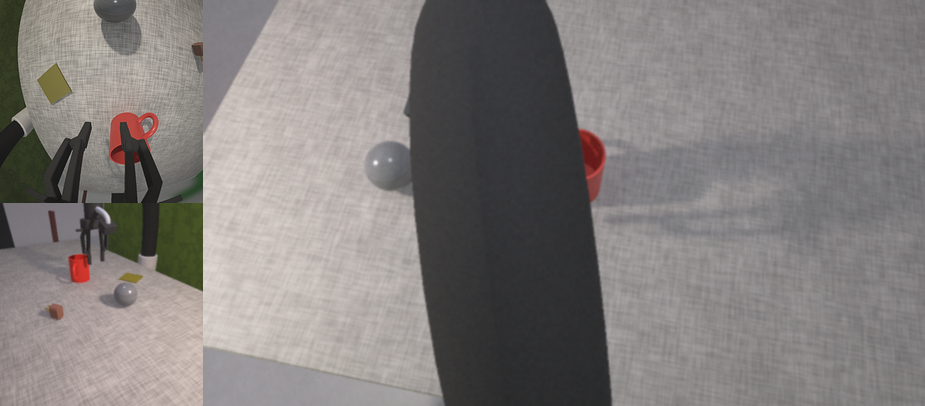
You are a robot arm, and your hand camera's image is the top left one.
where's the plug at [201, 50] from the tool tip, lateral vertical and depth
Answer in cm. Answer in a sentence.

In the tool frame, the plug at [201, 50] is offset from the fingertips by 18.9 centimeters to the right, 13.5 centimeters up and 3.2 centimeters forward.

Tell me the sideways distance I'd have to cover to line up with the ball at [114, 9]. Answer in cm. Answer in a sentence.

Taken left-right from the claw, the ball at [114, 9] is located 1.3 centimeters to the right.

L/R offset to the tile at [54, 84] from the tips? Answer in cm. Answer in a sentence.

Lining my fingers up with the tile at [54, 84] takes a sideways move of 11.5 centimeters to the left.

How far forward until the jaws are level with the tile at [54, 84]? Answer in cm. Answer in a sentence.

Depth-wise, along the approach, the tile at [54, 84] lies in front of the fingers by 6.9 centimeters.

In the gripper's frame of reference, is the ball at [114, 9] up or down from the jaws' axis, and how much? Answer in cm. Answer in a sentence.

In the end effector frame, the vertical misalignment between the approach axis and the ball at [114, 9] is 16.2 centimeters up.

